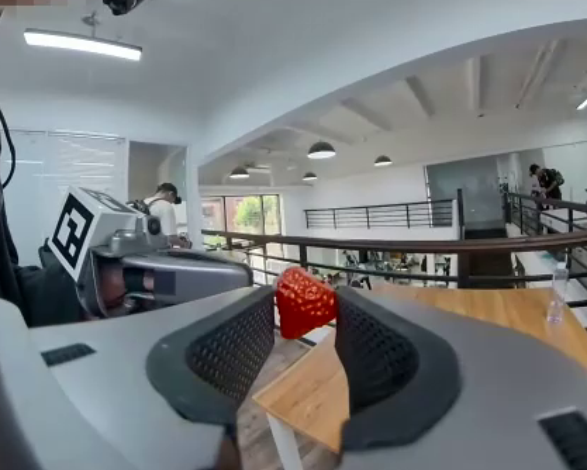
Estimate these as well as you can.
**Question:** Where along the depth axis is the railing @ (446, 245), counting from the camera? Give it in centimeters. If something is missing from the image, reply "NOT_FOUND".
**Answer:** 101 cm

